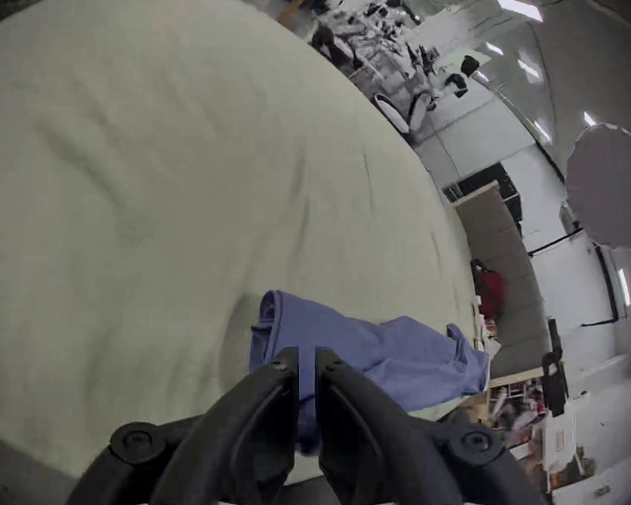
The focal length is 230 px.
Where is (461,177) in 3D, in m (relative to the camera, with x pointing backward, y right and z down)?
(-2.533, 1.919, -0.977)

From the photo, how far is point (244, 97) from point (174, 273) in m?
0.262

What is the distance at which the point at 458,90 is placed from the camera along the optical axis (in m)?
1.715

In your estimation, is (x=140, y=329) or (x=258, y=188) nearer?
(x=140, y=329)

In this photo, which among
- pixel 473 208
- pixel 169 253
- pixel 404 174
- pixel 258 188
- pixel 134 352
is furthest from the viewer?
pixel 473 208

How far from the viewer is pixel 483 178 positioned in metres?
3.676

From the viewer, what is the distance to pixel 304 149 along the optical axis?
0.304 metres

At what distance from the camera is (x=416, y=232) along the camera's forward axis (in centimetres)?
51.5

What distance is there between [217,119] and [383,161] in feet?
1.496

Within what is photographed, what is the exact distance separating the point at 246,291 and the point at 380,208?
12.38 inches

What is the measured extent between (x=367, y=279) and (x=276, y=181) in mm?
165

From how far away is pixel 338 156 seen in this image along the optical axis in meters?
0.374

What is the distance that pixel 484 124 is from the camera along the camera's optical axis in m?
2.311

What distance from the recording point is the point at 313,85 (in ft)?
1.517

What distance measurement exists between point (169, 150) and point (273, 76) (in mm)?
310

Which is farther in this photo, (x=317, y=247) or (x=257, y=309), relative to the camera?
(x=317, y=247)

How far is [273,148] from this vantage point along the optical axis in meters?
0.257

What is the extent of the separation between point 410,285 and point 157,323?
375 mm

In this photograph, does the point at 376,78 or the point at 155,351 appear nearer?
the point at 155,351

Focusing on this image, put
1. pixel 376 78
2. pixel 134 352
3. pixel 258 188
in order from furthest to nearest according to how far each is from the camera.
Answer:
pixel 376 78
pixel 258 188
pixel 134 352

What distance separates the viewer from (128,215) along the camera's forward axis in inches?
4.84

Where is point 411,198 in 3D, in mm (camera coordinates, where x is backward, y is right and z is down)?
(-606, 272, -153)

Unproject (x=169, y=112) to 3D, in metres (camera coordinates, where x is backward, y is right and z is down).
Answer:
(-0.170, -0.145, -0.140)
